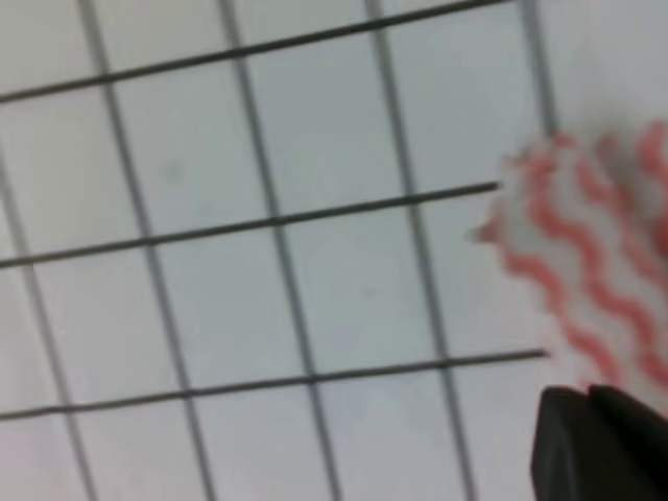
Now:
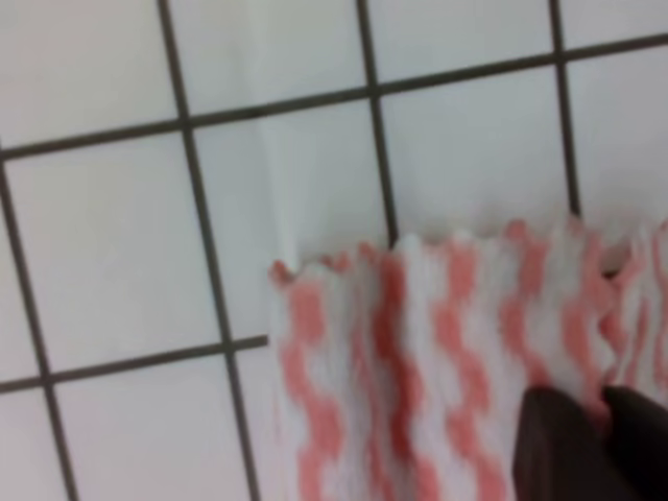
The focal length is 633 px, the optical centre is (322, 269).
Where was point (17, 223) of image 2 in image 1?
[395, 75]
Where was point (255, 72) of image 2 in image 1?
out of view
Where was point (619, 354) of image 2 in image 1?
out of view
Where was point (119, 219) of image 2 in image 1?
[475, 70]
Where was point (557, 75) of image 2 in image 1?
out of view
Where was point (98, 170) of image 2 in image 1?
[463, 29]
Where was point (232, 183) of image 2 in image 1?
[572, 37]
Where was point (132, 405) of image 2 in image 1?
[470, 225]
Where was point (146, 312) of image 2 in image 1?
[489, 148]
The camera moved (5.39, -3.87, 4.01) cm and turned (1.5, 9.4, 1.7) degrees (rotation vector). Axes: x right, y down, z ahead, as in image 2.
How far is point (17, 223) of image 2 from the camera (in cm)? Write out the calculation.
Same point in image 1: (395, 75)
Lens distortion: small
Corrected for the turn = (395, 75) rotated by (-1.5, -9.4, -1.7) degrees = (285, 93)
Parallax in x = 285 − 17 = 268 px
Pixels from centre = 285 − 322 = -37 px
Depth = (focal length × move right − pixels from centre × move ahead) / parallax = (633 × 5.39 − (-37) × 4.01) / 268 = (3411.87 − (-148.37)) / 268 = 3560.24 / 268 = 13.3 cm
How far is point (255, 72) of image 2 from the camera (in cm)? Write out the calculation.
Same point in image 1: out of view, so can't triangulate
Estimated depth ≈ 13.1 cm
